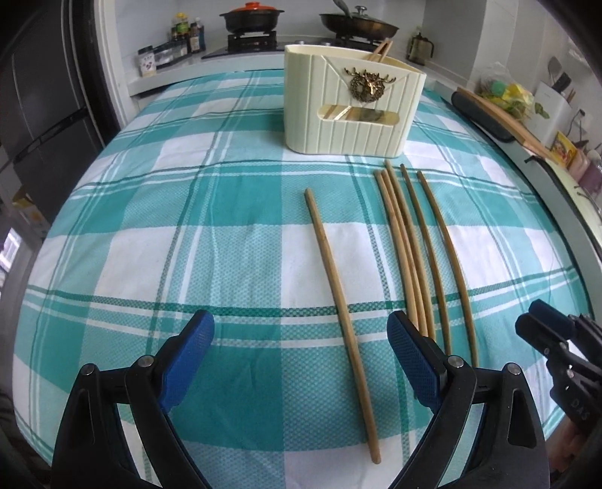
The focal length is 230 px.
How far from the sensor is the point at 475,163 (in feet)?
0.977

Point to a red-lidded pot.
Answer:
(252, 18)

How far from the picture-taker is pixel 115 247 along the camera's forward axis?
0.581ft

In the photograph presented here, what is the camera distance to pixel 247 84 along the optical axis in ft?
1.459

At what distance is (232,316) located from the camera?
0.495ft

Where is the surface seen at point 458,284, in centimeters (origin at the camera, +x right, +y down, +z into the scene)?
(14.0, 3.1, 16.8)

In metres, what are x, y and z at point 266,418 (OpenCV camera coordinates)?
(-0.019, 0.102, 0.113)

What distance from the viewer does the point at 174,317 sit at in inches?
5.76

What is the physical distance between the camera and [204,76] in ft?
1.659

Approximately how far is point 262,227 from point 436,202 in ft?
0.615

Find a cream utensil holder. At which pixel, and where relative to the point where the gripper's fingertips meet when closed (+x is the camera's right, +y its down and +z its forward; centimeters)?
[349,109], offset (5.5, -18.6, 8.5)

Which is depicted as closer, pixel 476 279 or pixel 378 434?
pixel 378 434

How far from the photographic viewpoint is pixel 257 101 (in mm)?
369

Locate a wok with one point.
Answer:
(358,22)

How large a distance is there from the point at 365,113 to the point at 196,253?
0.225 metres

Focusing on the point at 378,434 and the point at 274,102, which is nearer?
the point at 378,434

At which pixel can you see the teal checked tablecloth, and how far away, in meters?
[187, 225], 0.195 meters

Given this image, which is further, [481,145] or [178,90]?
[178,90]

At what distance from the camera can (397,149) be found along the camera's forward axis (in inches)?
10.28

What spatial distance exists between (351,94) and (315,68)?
0.048m

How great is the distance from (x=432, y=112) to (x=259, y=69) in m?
0.487
